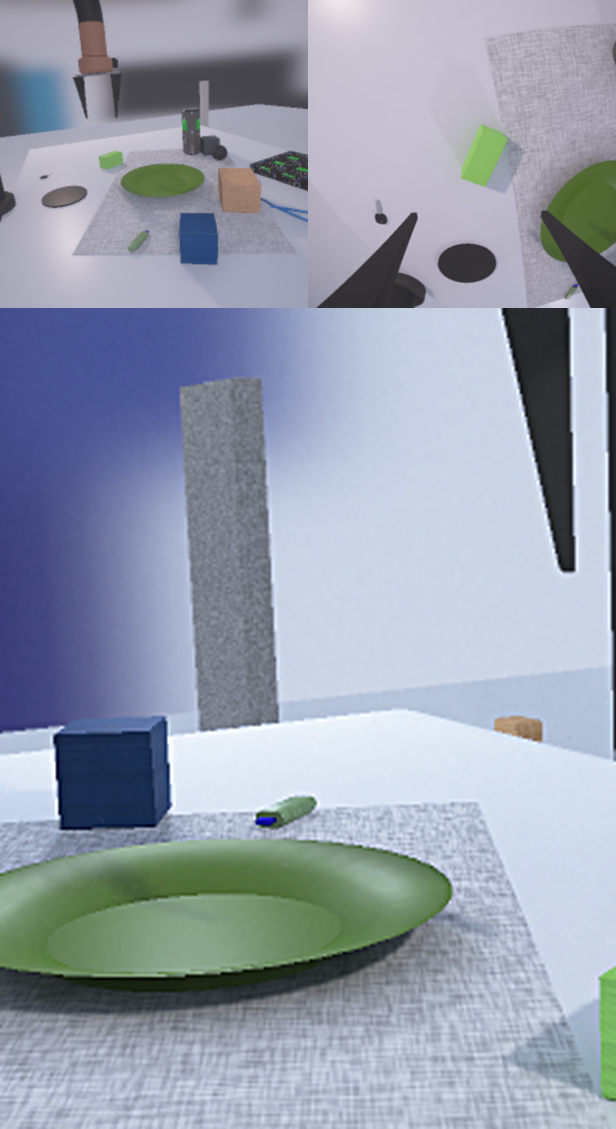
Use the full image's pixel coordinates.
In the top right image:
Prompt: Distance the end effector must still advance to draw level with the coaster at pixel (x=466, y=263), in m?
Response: Roughly 0.142 m.

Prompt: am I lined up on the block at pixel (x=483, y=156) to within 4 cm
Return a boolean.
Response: True

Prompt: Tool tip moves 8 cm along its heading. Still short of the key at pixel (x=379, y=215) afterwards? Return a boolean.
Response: True

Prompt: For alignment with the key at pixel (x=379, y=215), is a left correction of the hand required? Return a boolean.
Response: True

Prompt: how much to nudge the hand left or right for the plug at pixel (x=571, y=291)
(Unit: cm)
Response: 20.1 cm to the right.

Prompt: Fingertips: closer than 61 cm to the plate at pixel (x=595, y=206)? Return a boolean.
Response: True

